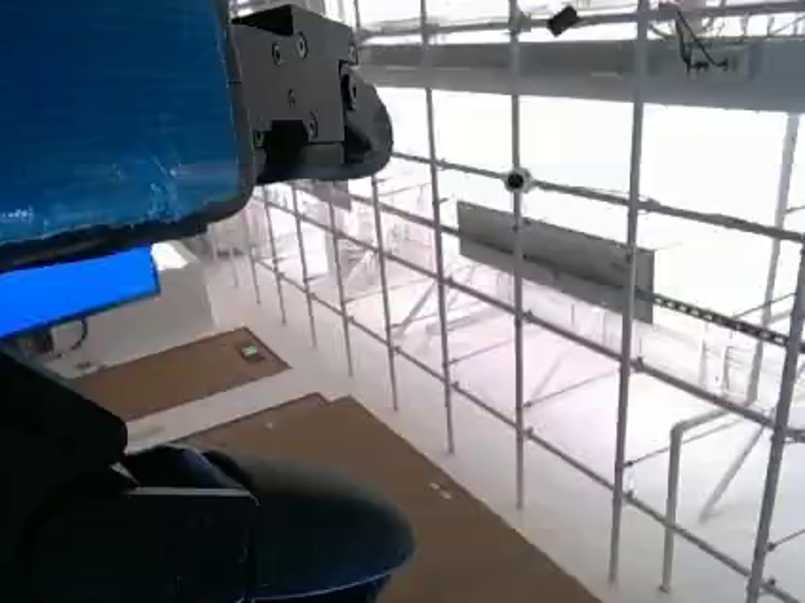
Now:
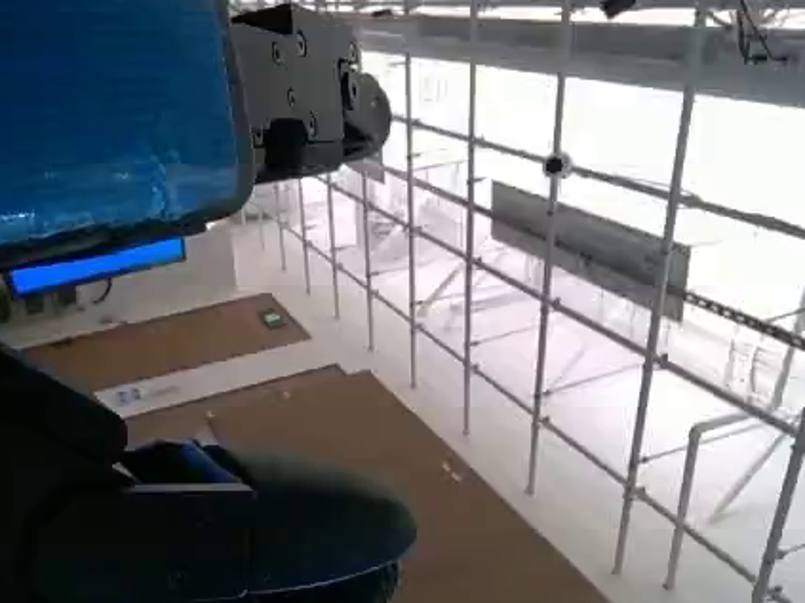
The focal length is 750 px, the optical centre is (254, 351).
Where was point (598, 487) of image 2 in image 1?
[586, 494]
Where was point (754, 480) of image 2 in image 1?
[738, 475]
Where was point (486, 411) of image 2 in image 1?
[469, 428]
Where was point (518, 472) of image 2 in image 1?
[506, 485]
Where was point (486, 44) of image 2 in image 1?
[439, 69]
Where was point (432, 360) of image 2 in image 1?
[413, 381]
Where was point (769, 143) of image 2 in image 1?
[719, 146]
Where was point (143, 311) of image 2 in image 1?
[121, 353]
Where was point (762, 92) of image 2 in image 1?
[707, 97]
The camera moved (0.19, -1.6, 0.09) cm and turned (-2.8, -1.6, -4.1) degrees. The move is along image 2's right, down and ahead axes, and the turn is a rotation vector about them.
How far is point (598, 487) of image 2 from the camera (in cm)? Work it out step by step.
Match in image 1: (586, 494)
Lens distortion: small
Without the rotation = (586, 494) rotated by (2.8, 1.6, 4.1) degrees = (598, 482)
Shift in y = 482 − 487 = -5 px, too small to triangulate
Estimated depth ≈ 300.9 cm
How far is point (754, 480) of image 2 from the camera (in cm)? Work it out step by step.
Match in image 1: (738, 475)
Lens distortion: small
Without the rotation = (738, 475) rotated by (2.8, 1.6, 4.1) degrees = (755, 475)
Shift in y = 475 − 480 = -5 px, too small to triangulate
Estimated depth ≈ 263.2 cm
